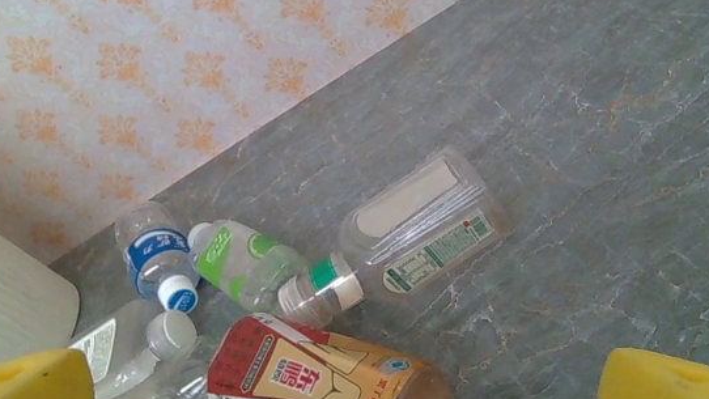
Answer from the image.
Which half of the picture (right or left) would you mask so that the blue-label bottle at (156, 249) stays visible?
right
Which wording, closer to or farther from, turns 'the tea bottle at (339, 394) is ___ the lens than the blue-label bottle at (156, 249)' into an incorrect statement?
farther from
If the blue-label bottle at (156, 249) must leave the photo by the nearest side, which way does it travel, right or left?
left
Tearing strips off a print of this image starting at its bottom, which of the tea bottle at (339, 394) or the blue-label bottle at (156, 249) is torn away first?
the tea bottle
